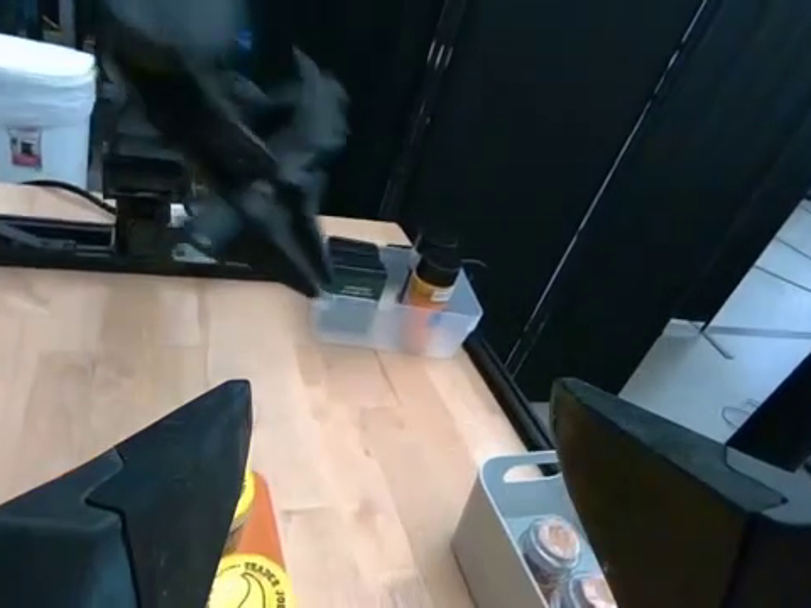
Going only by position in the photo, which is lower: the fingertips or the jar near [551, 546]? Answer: the jar near [551, 546]
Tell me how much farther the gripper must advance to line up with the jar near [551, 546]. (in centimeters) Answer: 19.9cm
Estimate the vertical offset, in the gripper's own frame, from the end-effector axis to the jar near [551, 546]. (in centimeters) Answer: 23.1cm down
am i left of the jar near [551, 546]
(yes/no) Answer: yes
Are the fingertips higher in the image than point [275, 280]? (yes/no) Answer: no
